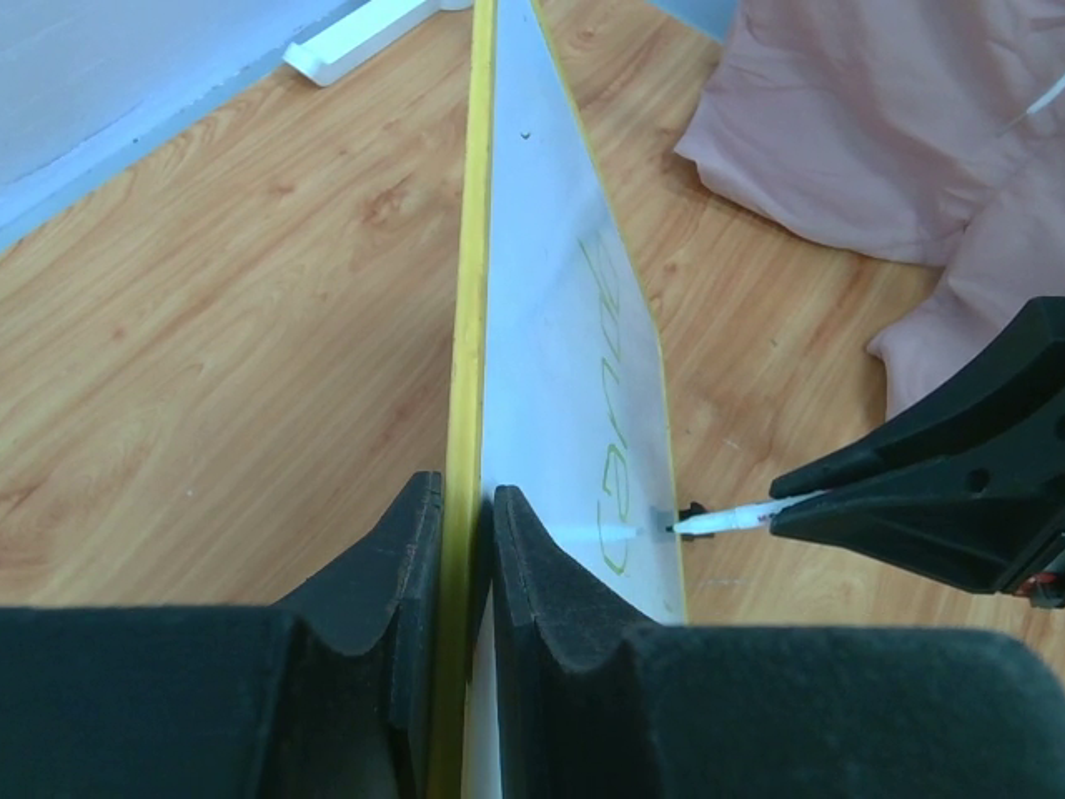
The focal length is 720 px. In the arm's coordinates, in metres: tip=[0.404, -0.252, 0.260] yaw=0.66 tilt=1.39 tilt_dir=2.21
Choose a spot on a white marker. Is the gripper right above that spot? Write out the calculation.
White marker: at (749, 516)
Spot straight below the gripper: (466, 496)
Error right in the picture ≈ 0.133 m
Error up in the picture ≈ 0.054 m (as if seen from straight overhead; perspective puts the point's pixel below the landing spot)
Picture right, in the arm's axes = (cos(yaw), sin(yaw)) = (cos(0.66), sin(0.66)) = (0.790, 0.613)
Picture up, in the arm's axes = (-sin(yaw), cos(yaw)) = (-0.613, 0.790)
Move = error right × picture right + error up × picture up = 0.133 × (0.790, 0.613) + 0.054 × (-0.613, 0.790) = (0.072, 0.124) m
New position = tip + move = (0.404, -0.252) + (0.072, 0.124) = (0.476, -0.128) m
Distance to move = √(0.072² + 0.124²) = 0.143 m
Lined up (within 0.02 m)? 0.143 ≥ 0.02, so no
